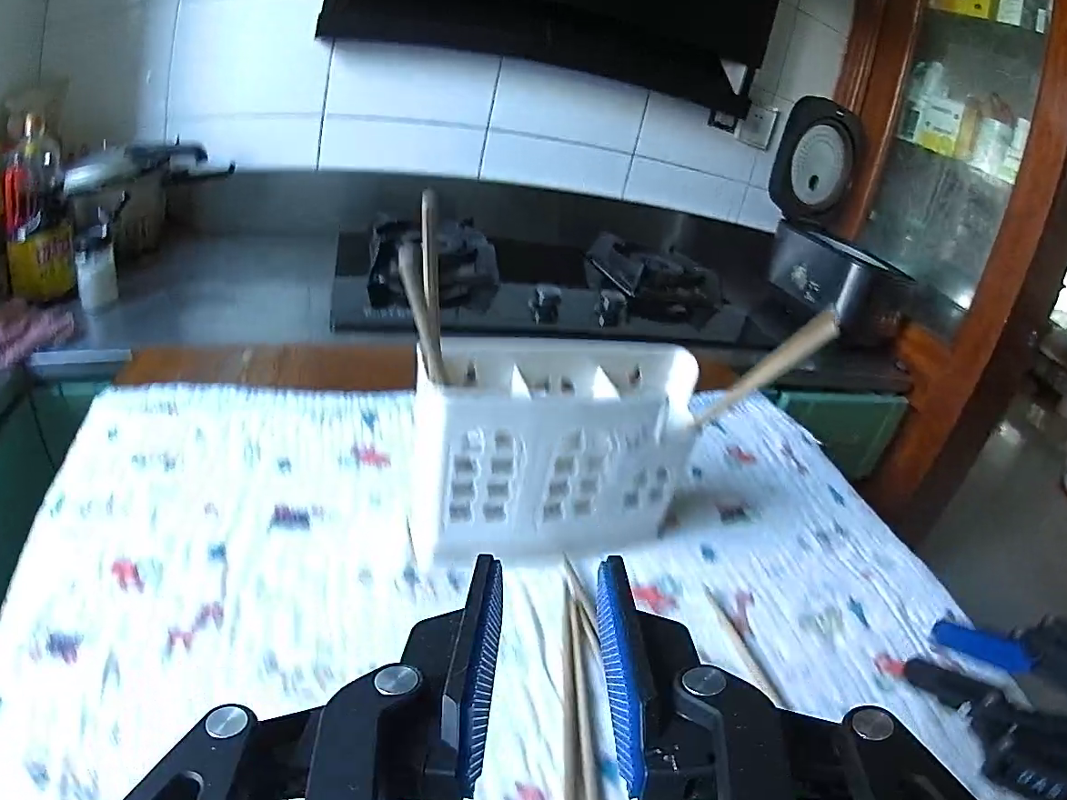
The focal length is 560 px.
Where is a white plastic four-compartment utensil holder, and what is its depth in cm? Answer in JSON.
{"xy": [546, 445], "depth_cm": 33.4}
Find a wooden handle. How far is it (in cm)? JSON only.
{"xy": [819, 330], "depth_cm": 29.9}
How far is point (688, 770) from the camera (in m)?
0.063
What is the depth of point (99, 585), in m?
0.280
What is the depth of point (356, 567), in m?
0.359
